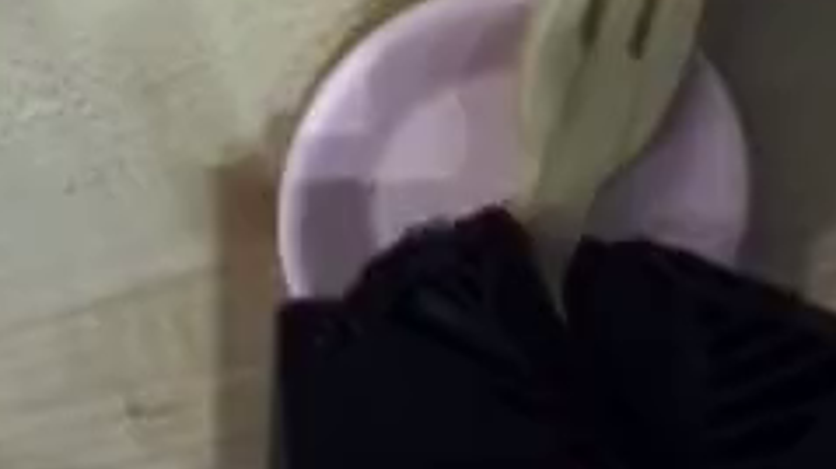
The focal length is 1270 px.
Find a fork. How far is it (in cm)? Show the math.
Position in the image: (606, 54)
Endpoints: (523, 58), (669, 107)
Span in pixels = sqrt((669 - 523)**2 + (107 - 58)**2) = 154 px
Physical span ~ 2.4 cm
Depth = focal length * physical span / span in pixels = 1270 * 2.4 / 154 = 19.8 cm
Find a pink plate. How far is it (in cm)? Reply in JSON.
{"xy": [400, 148], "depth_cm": 21.4}
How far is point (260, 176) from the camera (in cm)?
21.8
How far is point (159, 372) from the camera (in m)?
0.227
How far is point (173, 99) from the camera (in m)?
0.213
